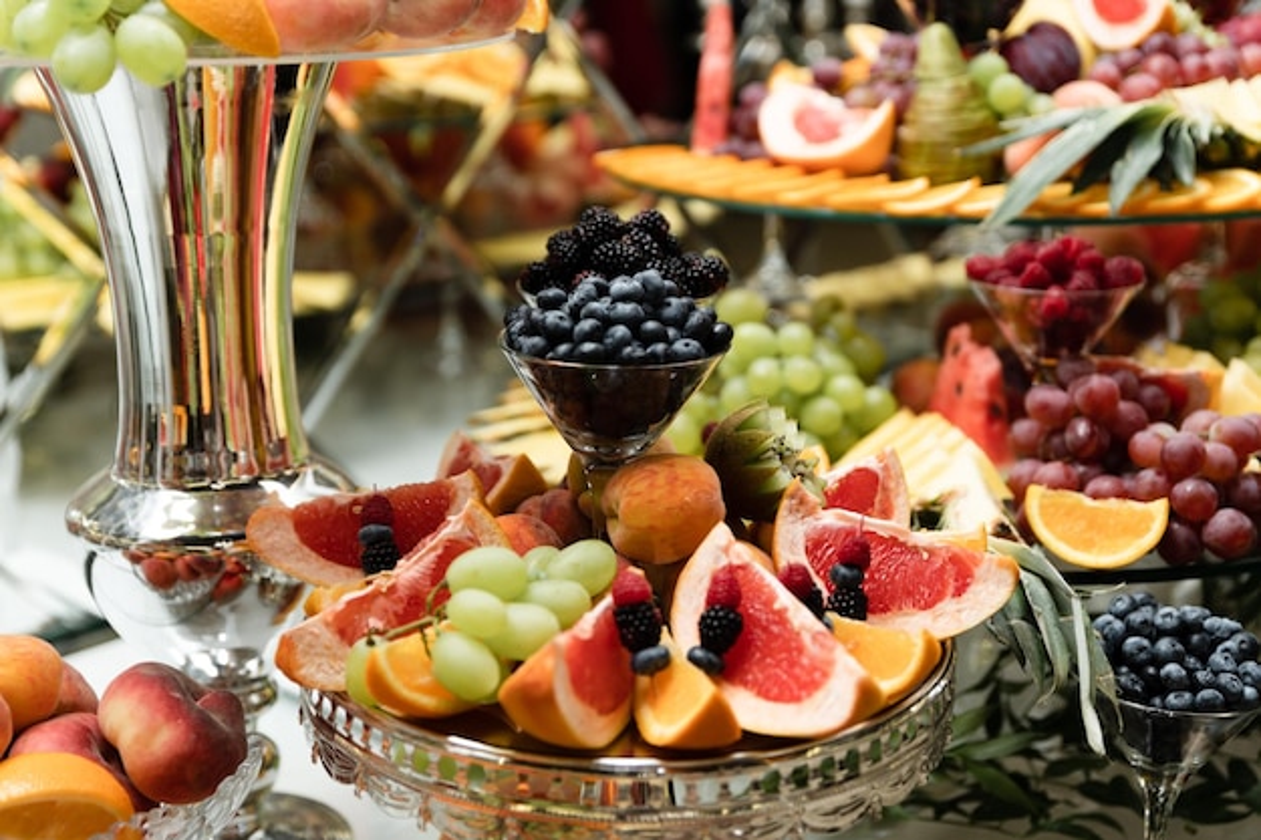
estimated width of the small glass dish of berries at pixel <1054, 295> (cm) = 10.0
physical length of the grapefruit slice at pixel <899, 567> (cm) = 10.6
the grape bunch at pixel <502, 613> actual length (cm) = 11.9
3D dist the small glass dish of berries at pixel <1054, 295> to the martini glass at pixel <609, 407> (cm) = 53.0
